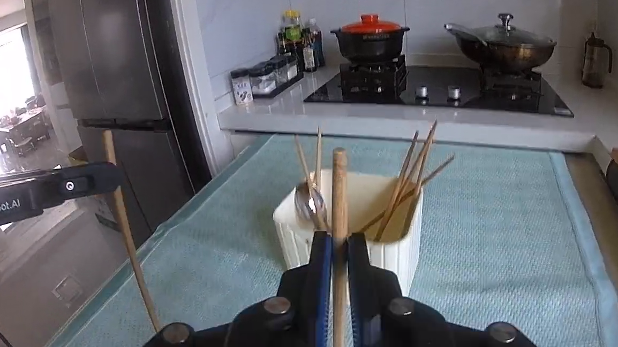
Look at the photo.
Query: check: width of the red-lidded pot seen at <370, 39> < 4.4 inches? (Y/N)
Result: N
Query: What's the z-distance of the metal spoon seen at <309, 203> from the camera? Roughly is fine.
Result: 43 centimetres
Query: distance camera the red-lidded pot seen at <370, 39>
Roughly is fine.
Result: 94 centimetres
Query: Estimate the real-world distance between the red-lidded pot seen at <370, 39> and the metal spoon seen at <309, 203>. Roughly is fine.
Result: 67 centimetres
